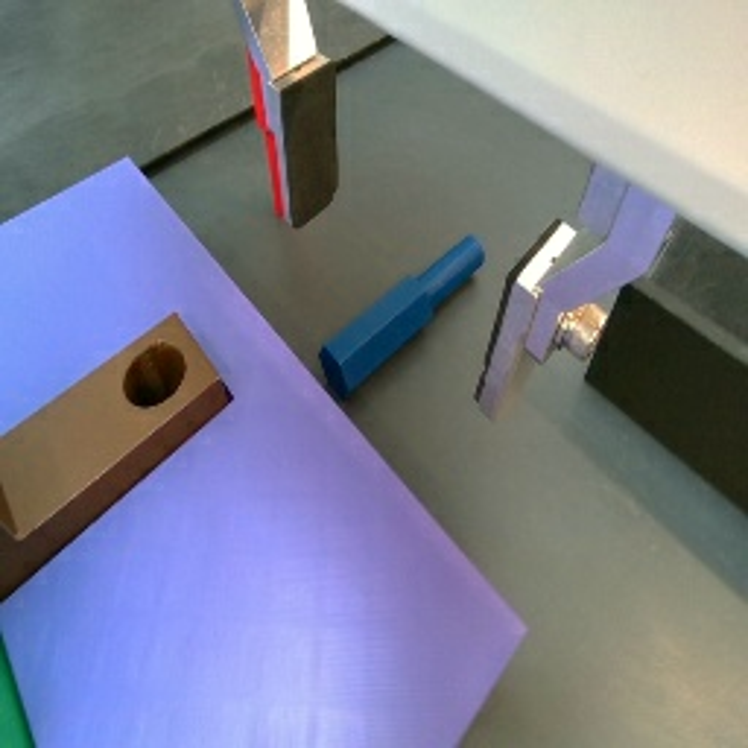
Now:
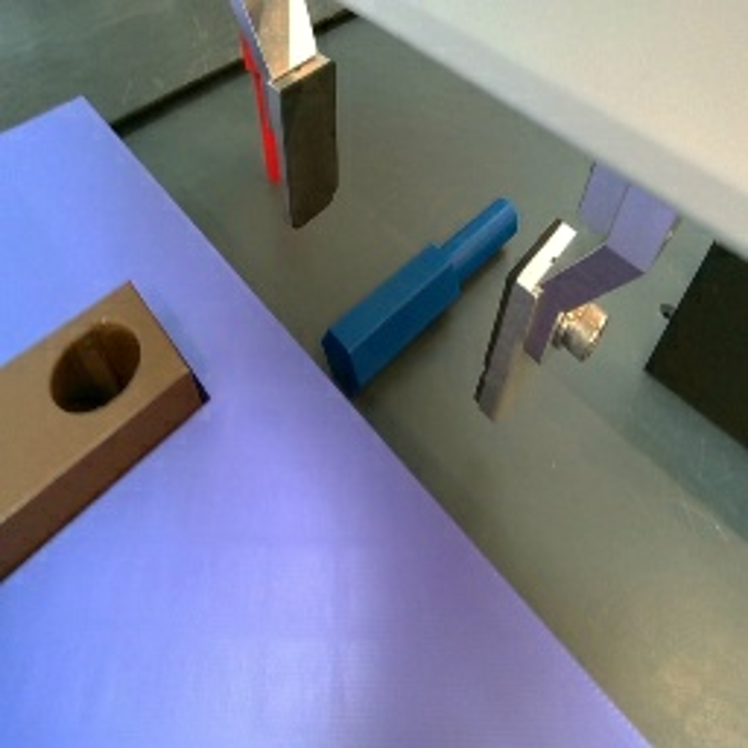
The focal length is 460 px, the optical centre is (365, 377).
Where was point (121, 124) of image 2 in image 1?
[149, 166]
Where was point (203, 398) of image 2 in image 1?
[228, 398]
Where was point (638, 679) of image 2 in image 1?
[558, 617]
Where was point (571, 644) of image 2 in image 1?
[508, 591]
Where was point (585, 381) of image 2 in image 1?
[535, 389]
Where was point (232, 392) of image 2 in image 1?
[250, 394]
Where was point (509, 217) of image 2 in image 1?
[477, 251]
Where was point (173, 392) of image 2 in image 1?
[209, 393]
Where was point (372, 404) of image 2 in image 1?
[358, 409]
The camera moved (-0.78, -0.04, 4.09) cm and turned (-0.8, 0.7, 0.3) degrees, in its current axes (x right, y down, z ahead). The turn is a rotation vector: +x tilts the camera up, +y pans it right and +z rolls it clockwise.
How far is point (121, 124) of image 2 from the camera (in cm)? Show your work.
In image 1: (149, 166)
Lens distortion: small, but non-square pixels can throw off triangulation
Depth ≈ 27.2 cm
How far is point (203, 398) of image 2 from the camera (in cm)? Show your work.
In image 1: (228, 398)
Lens distortion: small
Corrected for the turn = (228, 398) rotated by (0.8, -0.7, -0.3) degrees = (222, 392)
Disparity in x = 222 − 203 = 19 px
Pixels from centre = 222 − 365 = -143 px
Depth = (focal length × move right − pixels from centre × move ahead) / disparity = (460 × (-0.78) − (-143) × 4.09) / 19 = (-358.8 − (-584.87)) / 19 = 226.07 / 19 = 11.9 cm
